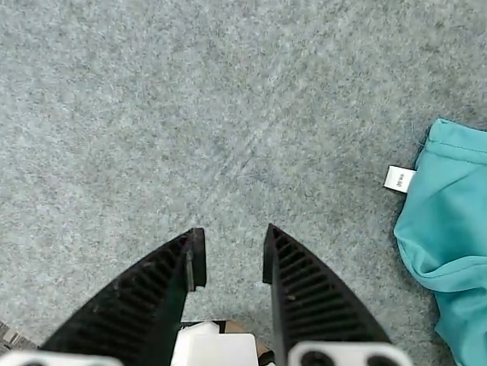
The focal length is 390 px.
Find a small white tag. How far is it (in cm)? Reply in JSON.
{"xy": [400, 180], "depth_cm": 23.8}
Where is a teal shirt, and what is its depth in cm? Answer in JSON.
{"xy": [460, 233], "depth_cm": 22.7}
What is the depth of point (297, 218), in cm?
25.1
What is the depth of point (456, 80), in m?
0.231
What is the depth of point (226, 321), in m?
0.268
